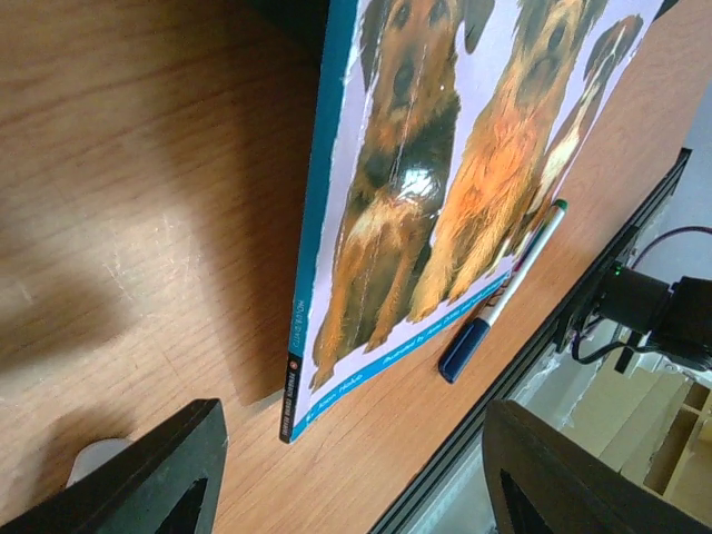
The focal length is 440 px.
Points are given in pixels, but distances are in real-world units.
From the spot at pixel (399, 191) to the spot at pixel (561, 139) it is 4 inches.
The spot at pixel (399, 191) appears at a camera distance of 4 inches.
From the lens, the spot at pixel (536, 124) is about 6 inches away.
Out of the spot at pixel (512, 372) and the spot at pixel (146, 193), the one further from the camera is the spot at pixel (512, 372).
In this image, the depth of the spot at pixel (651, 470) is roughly 126 inches.
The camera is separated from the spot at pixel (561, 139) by 7 inches.
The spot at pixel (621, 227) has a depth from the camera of 20 inches.
